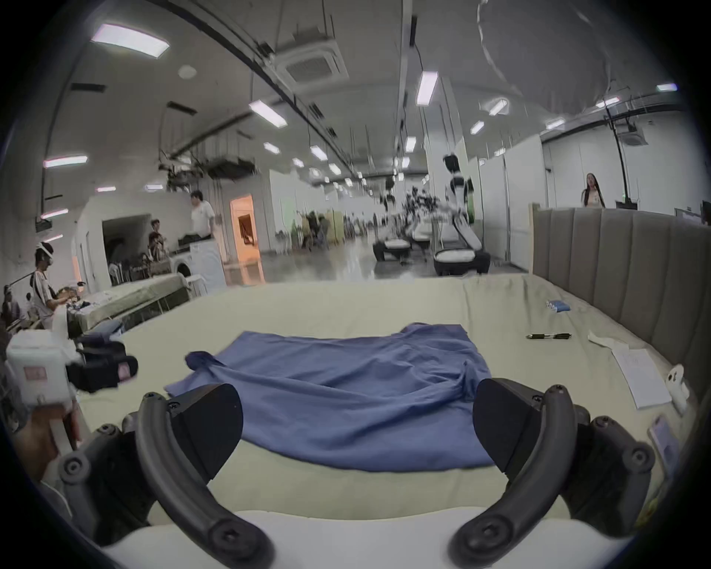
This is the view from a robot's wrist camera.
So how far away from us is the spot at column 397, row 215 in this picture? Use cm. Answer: 375.4 centimetres
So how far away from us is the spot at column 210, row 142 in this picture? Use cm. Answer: 523.5 centimetres
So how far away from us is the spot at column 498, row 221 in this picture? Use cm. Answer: 294.5 centimetres
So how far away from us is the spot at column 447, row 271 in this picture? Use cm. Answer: 236.8 centimetres
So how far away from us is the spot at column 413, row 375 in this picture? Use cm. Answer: 35.4 centimetres
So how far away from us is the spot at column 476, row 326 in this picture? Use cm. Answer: 50.5 centimetres
